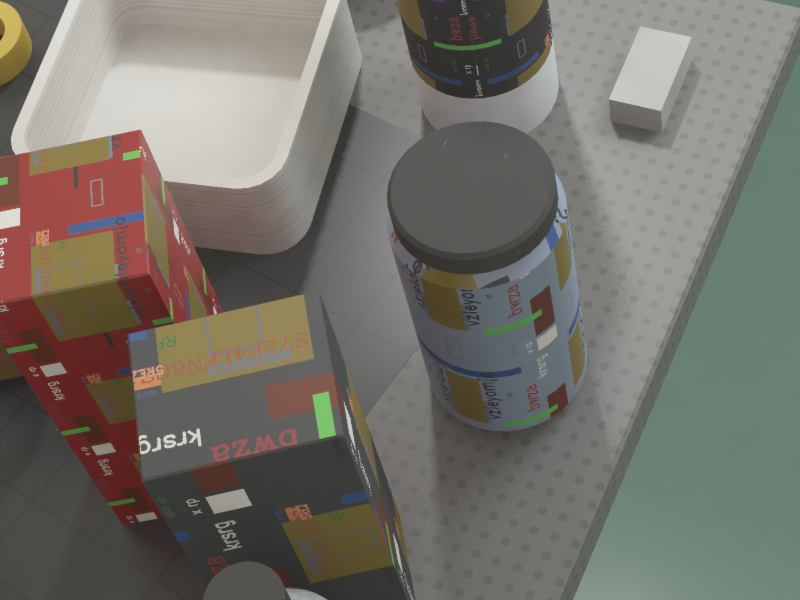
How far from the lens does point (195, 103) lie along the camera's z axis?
100.4cm

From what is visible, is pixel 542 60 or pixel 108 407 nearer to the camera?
pixel 108 407

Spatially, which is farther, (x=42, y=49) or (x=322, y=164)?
(x=42, y=49)

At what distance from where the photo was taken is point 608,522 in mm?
1582

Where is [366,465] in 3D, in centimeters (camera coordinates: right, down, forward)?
(-1.3, 6.6, 72.0)

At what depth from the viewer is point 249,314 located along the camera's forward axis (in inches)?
26.86

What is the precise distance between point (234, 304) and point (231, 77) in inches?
5.94

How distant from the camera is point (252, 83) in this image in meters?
1.005

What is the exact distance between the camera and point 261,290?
93.2cm

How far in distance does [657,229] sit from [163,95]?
0.960ft

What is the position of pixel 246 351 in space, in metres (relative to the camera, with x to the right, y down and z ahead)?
(-0.058, 0.019, 0.674)

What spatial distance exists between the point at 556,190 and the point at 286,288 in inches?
8.60

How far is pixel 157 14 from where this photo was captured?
3.390 feet

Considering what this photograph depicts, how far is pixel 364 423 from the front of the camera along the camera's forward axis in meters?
0.760

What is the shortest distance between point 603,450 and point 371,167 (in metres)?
0.213

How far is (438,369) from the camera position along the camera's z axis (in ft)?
2.736

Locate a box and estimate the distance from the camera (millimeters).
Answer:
(266, 451), 649 millimeters

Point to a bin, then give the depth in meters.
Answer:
(207, 104), 1.002 meters
